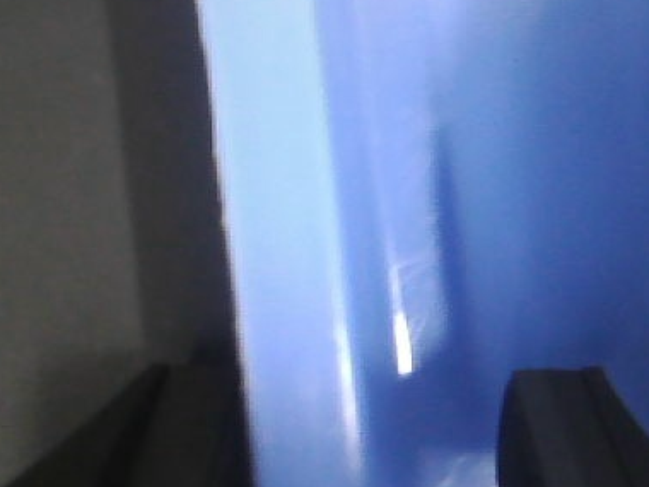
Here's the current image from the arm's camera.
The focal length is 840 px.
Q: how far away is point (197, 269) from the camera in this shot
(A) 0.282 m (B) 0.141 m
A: B
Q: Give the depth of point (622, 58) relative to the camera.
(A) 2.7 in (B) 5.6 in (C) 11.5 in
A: B
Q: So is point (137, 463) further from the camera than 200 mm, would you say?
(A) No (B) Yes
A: A
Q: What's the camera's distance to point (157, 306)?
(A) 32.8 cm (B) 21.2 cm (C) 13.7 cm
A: C
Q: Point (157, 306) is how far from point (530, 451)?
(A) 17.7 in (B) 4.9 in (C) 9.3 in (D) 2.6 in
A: D
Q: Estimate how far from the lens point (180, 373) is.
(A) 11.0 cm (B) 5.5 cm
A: A
